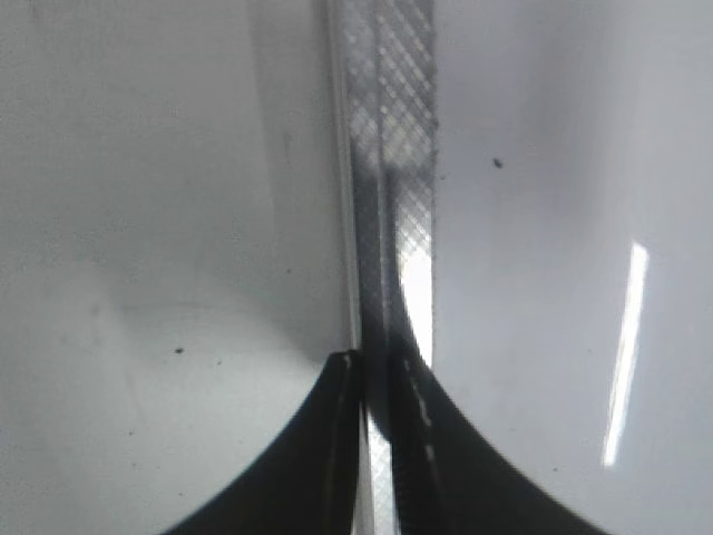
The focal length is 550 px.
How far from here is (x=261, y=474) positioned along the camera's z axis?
0.243 feet

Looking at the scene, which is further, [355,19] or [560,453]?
[560,453]

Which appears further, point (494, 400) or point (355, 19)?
point (494, 400)

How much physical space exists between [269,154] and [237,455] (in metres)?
0.077

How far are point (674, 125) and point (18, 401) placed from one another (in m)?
0.154

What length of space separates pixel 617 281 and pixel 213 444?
0.104m

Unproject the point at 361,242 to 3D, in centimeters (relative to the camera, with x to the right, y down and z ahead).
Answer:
(0.1, -0.1, 10.8)

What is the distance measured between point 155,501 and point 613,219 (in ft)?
0.423

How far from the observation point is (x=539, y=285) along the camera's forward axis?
0.126 metres

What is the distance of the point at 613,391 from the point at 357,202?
0.284ft

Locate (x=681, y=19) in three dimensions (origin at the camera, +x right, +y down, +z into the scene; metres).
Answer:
(0.063, -0.045, 0.108)

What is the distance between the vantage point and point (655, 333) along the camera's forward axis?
0.133 m

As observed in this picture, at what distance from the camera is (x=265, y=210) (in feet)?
0.368

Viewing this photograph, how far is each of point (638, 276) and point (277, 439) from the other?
0.090 metres

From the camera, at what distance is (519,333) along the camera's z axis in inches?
5.15

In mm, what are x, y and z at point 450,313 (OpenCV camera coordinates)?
(21, 15, 125)

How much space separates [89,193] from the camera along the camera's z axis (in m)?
0.110

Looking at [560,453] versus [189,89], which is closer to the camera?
[189,89]

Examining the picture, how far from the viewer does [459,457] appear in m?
0.078

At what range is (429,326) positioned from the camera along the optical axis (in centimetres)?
12.2

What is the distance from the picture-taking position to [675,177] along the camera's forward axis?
119 mm
